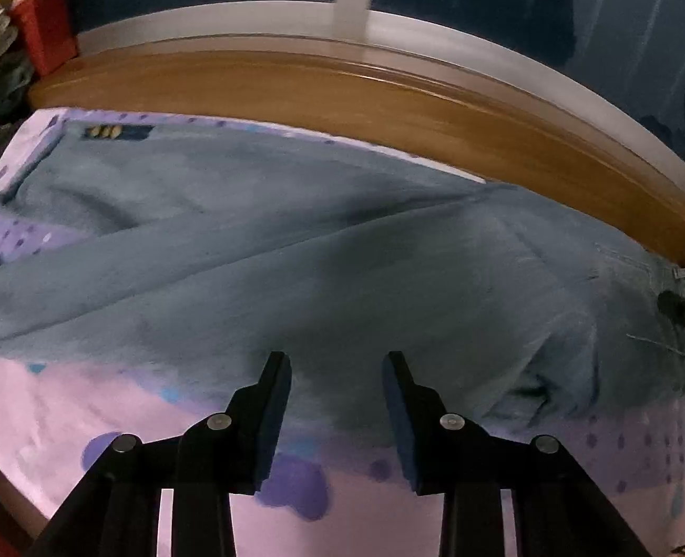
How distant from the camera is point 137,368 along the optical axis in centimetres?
16.5

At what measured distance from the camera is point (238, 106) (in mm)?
323

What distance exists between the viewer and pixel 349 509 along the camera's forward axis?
143 millimetres

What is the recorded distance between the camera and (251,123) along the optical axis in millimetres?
328

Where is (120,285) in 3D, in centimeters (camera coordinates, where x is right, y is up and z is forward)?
(-16.2, -0.5, 19.6)

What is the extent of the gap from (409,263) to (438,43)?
11.70 inches

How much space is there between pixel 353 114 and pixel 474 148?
5.30 inches

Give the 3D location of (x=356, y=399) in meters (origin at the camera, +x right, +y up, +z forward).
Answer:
(0.008, -0.069, 0.175)

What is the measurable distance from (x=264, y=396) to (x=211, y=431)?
0.02m

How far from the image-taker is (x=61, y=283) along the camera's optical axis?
0.19 meters

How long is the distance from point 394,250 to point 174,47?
16.77 inches

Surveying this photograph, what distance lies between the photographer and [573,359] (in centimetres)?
19.8

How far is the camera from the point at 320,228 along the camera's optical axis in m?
0.25

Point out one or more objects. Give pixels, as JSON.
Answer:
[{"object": "wooden window ledge", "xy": [391, 102]}, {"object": "red box", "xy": [47, 29]}]

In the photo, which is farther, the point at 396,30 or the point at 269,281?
the point at 396,30

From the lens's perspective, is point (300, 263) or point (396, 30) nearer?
point (300, 263)

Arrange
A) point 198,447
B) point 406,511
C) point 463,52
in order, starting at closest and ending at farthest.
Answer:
point 198,447, point 406,511, point 463,52

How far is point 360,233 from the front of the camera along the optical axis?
0.25m
